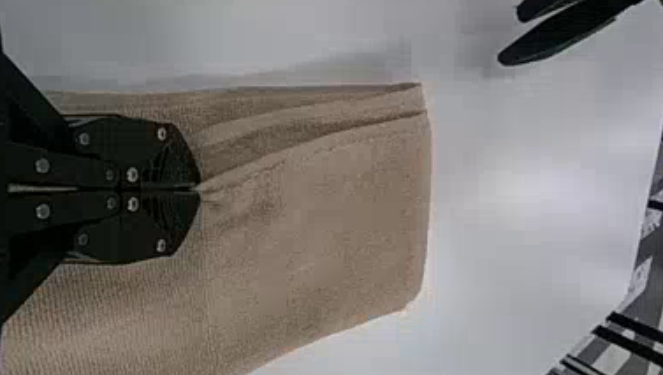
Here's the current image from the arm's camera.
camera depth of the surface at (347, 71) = 26.7cm
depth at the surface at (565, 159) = 48.2cm
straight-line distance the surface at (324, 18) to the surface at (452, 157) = 17.9cm
